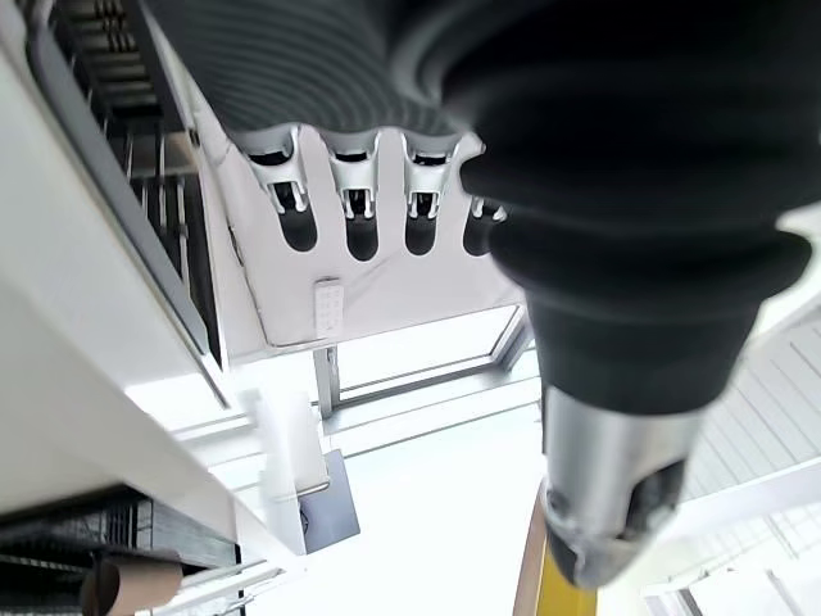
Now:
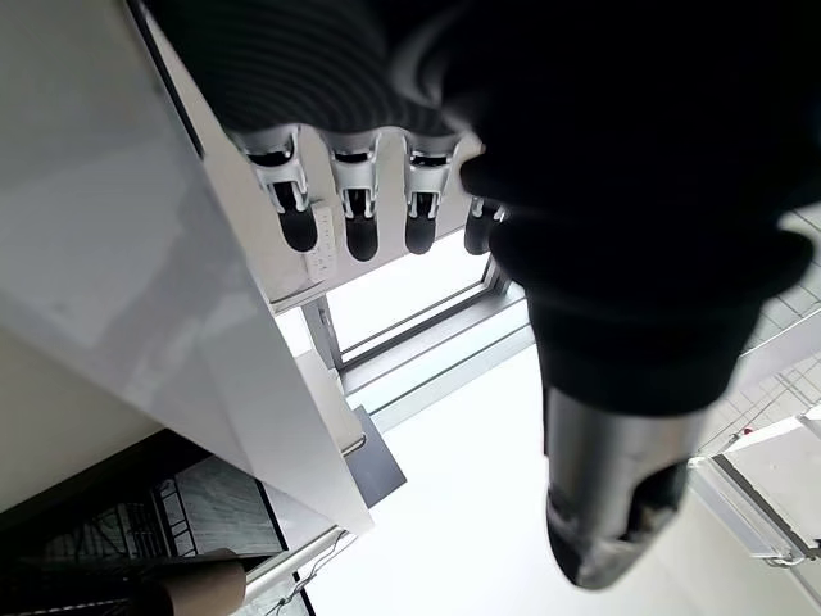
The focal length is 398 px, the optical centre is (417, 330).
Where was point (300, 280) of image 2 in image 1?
[309, 332]
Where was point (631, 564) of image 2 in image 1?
on the gripper
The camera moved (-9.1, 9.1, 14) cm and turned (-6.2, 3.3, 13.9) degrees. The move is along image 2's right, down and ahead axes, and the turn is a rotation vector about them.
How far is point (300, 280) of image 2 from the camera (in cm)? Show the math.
In image 1: (309, 332)
Lens distortion: small
With the camera's turn undone = (309, 332) rotated by (6.2, -3.3, -13.9) degrees = (282, 318)
Disparity in y = 318 − 280 = 38 px
Pixels from centre = 318 − 330 = -12 px
Depth = (focal length × move down − pixels from centre × move ahead) / disparity = (398 × 9.1 − (-12) × 14) / 38 = (3621.8 − (-168)) / 38 = 3789.8 / 38 = 99.7 cm
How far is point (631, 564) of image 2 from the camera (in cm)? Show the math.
In image 1: it moves with the camera, so can't triangulate
Depth by eye ≈ 9.3 cm
